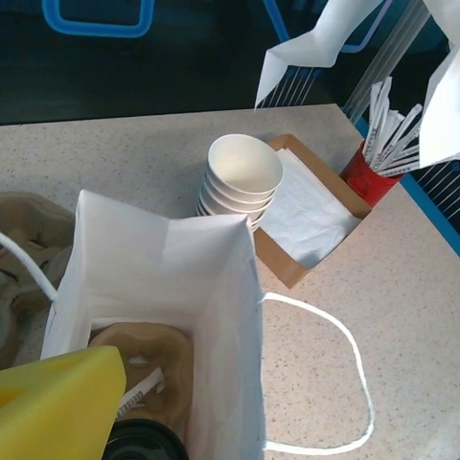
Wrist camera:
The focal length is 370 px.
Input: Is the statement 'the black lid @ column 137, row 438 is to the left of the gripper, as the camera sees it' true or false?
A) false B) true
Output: B
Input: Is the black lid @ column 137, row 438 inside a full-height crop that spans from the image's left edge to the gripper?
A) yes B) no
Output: A
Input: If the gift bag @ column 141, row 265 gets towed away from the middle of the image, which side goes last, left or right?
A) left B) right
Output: B
